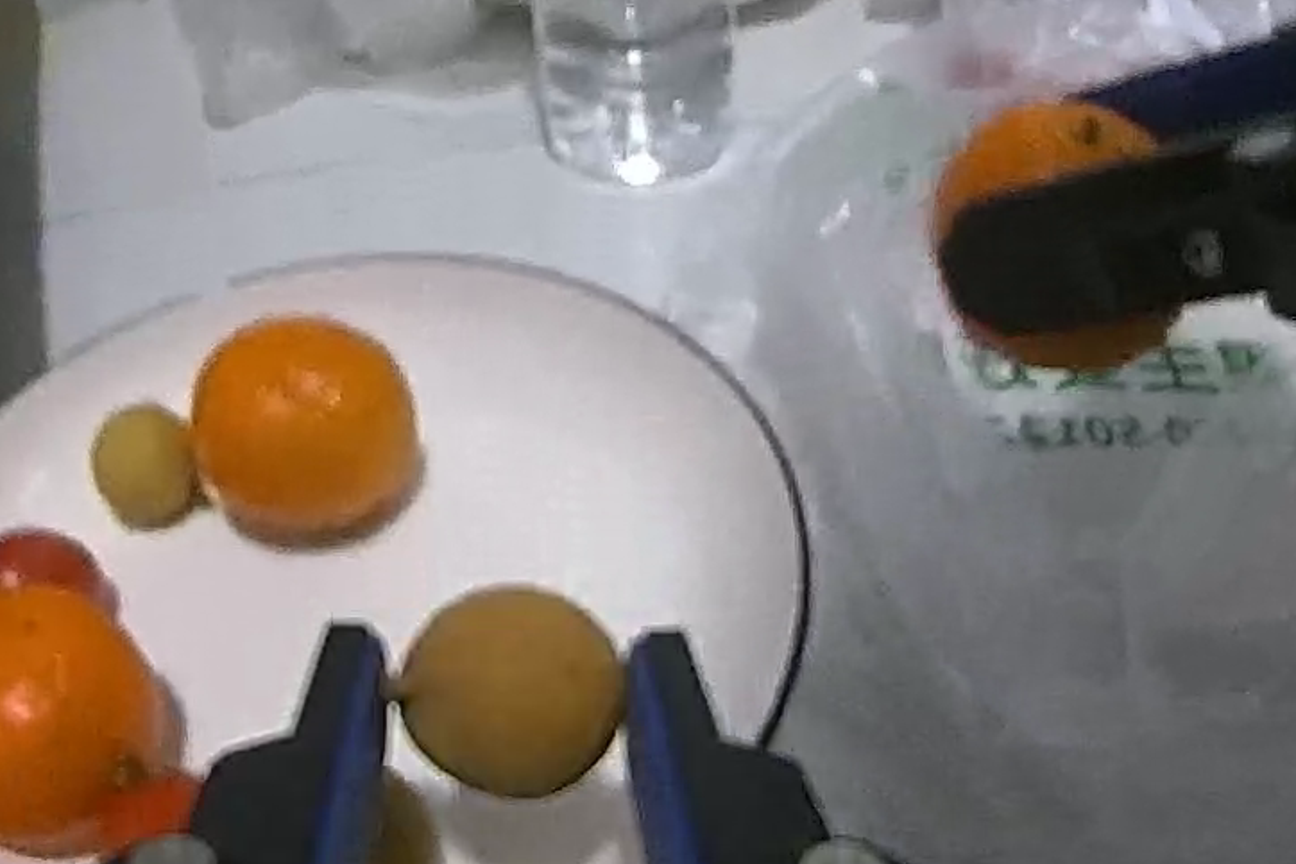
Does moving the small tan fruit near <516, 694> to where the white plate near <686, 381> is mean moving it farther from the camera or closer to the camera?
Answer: farther
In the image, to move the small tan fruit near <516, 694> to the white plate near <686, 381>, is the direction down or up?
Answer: up
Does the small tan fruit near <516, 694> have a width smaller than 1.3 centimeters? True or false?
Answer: false
